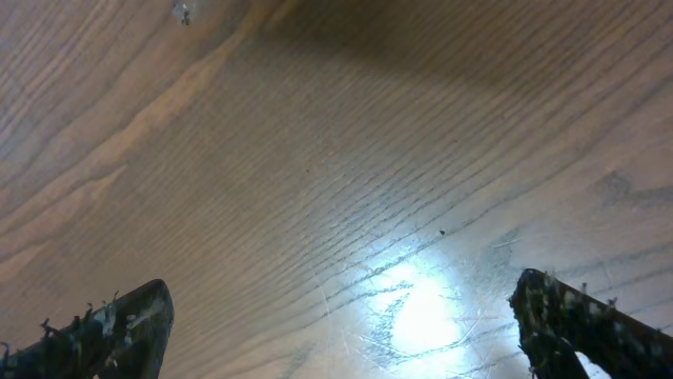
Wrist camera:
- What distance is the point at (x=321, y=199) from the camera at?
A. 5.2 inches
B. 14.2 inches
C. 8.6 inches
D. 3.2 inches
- C
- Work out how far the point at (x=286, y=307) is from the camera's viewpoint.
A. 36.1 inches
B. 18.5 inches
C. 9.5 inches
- C
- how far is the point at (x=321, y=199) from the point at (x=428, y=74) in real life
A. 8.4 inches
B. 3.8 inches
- B
